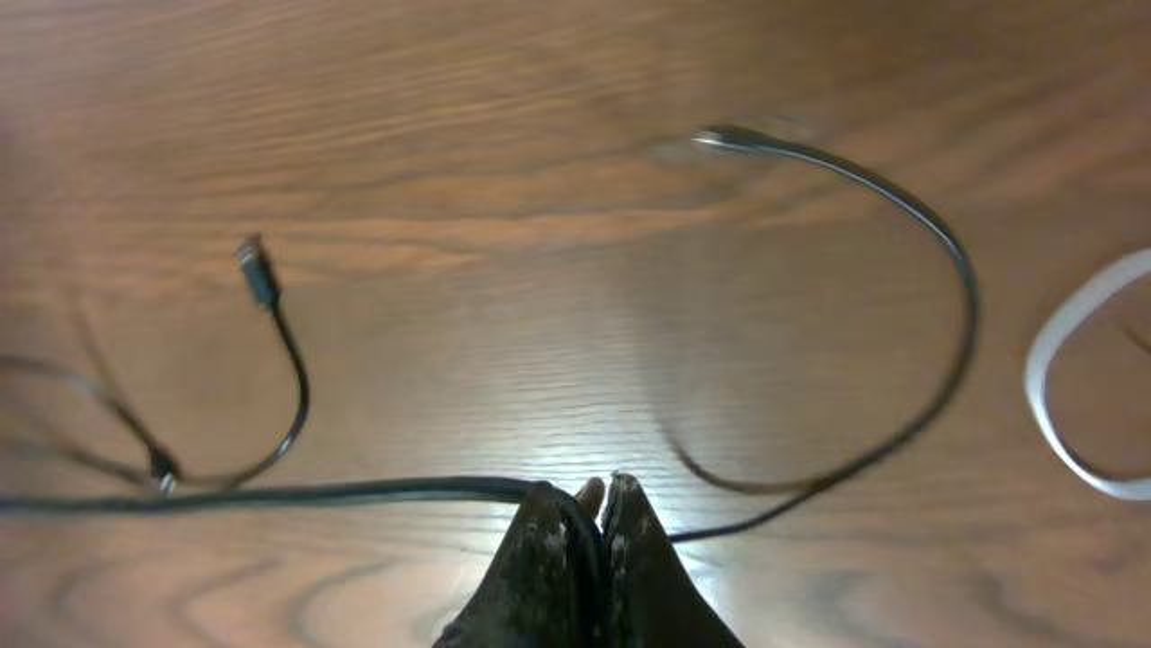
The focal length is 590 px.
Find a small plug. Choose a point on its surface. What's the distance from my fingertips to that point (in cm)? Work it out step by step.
Where the fingertips would meet: pixel (568, 536), depth ≈ 9.5 cm
Small plug: pixel (254, 260), depth ≈ 37.3 cm
Forward = object depth − fingertip depth = 37.3 − 9.5 = 27.8 cm
Right of the fingertips ≈ -20.3 cm
Down from the fingertips ≈ -7.4 cm
Total distance = √(forward² + right² + down²) = √(27.8² + (-20.3)² + (-7.4)²) = 35.2 cm
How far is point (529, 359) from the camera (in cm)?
33.4
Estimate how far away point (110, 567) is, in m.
0.42
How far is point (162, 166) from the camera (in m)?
0.39
